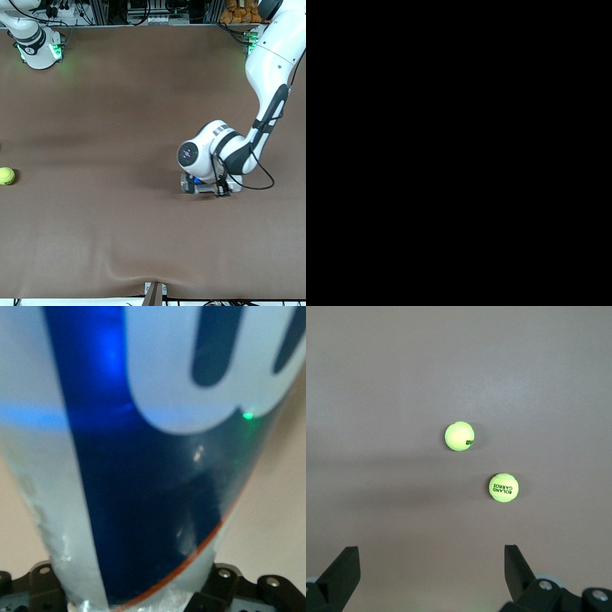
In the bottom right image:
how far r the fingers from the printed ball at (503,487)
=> I estimate 42.1 cm.
